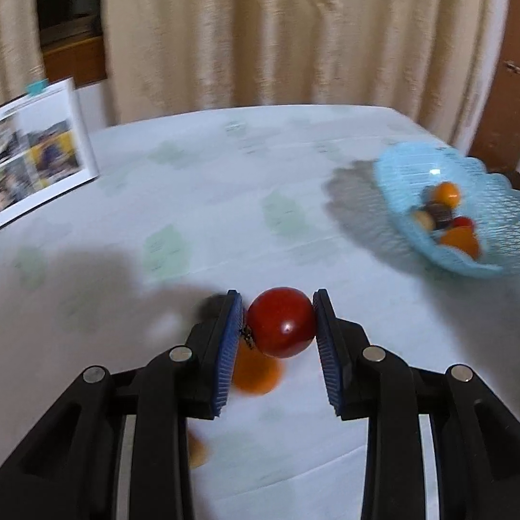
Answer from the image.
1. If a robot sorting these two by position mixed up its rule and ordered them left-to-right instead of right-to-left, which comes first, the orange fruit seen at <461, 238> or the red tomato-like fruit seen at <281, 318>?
the red tomato-like fruit
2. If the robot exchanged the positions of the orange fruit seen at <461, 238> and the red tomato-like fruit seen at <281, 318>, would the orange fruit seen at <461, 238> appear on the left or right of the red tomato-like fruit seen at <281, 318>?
left
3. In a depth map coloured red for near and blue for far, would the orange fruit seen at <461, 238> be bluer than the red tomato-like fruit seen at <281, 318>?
yes
